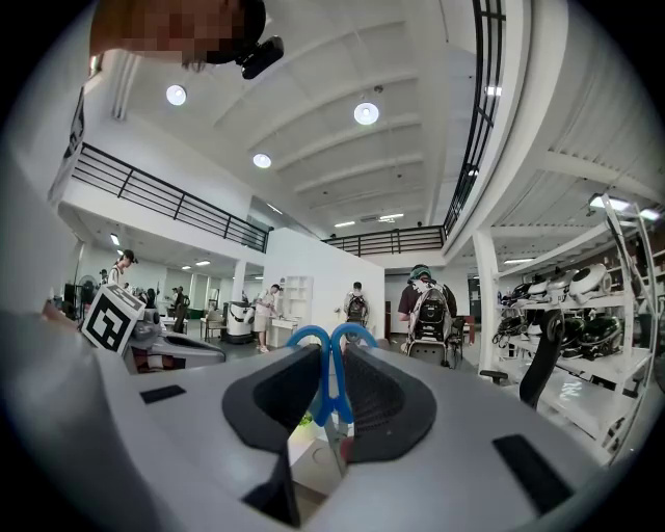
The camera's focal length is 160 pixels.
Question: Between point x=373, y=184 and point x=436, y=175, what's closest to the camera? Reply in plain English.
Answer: Point x=436, y=175 is the nearer one.

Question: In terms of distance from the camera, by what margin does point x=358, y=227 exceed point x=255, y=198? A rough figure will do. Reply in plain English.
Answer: Close to 302 centimeters.

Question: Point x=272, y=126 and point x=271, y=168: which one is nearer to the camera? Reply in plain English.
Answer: Point x=272, y=126 sits closer.

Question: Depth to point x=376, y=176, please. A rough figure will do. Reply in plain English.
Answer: The camera is 560 centimeters from point x=376, y=176.

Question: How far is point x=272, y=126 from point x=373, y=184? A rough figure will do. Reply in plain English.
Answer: approx 434 centimeters

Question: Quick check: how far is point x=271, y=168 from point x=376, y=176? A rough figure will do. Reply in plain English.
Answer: Roughly 415 centimeters in a straight line.

